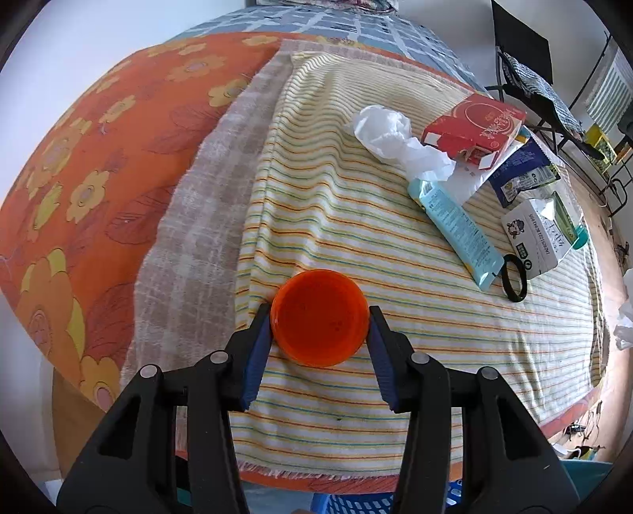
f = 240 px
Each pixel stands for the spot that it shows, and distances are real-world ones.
- Any idea how far the spot at pixel [309, 103] is from the spot at pixel [383, 329]? Roughly is fine. Reply in plain English.
- Straight-line distance, the spot at pixel [309, 103] to the spot at pixel [383, 329]: 21 cm.
- If I'm looking through this camera, how far away is the spot at pixel [309, 103]? Roughly is fine. Use a full sentence.
- From the viewpoint of this photo, the spot at pixel [309, 103] is 21 cm away.
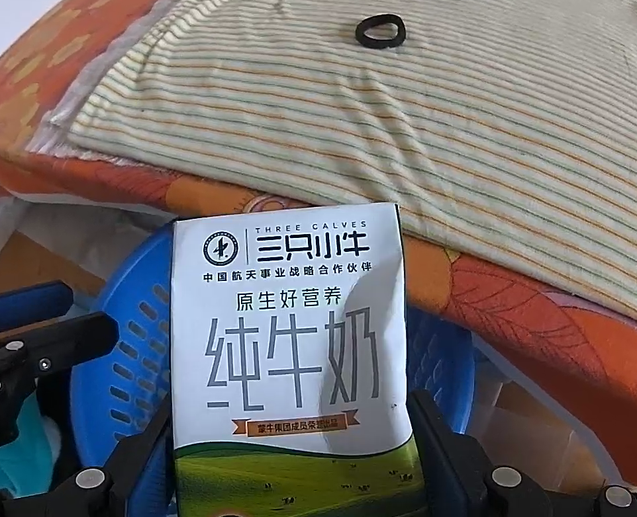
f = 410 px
- Any idea how far the spot at pixel [369, 486] is from the spot at pixel [123, 338]? Roughly is fine. Reply in plain English.
- Straight-line distance, the spot at pixel [369, 486] to the spot at pixel [123, 338]: 24 cm.
- If I'm looking through this camera, how far away is the spot at pixel [491, 38]? Roughly is fine. Use a full sentence.
- From the viewpoint of this photo, the spot at pixel [491, 38] is 24 cm away.
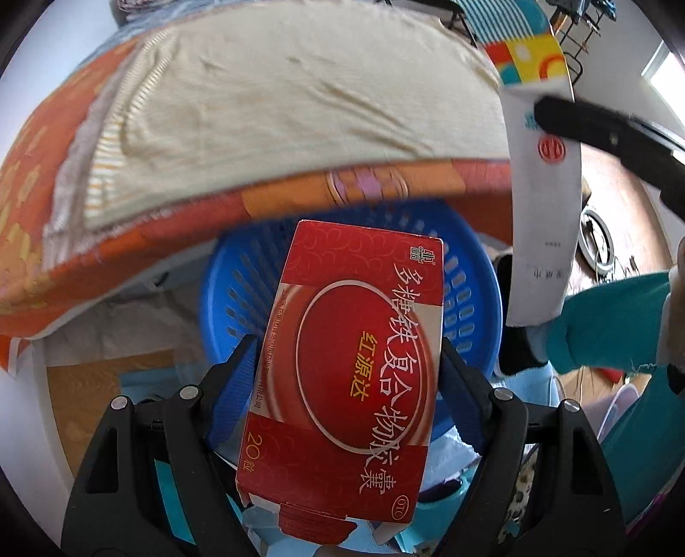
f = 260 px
- Any idea how far the spot at pixel [515, 183] is from the spot at pixel [449, 465]? Roughly is fine. Reply in plain English.
- Straight-line distance, the spot at pixel [515, 183] to the spot at pixel [449, 465]: 46 cm.
- If I'm looking through this camera, how far away is the spot at pixel [515, 183]? Roughly is fine. Use a full sentence.
- From the viewpoint of this photo, the spot at pixel [515, 183] is 10 cm away.
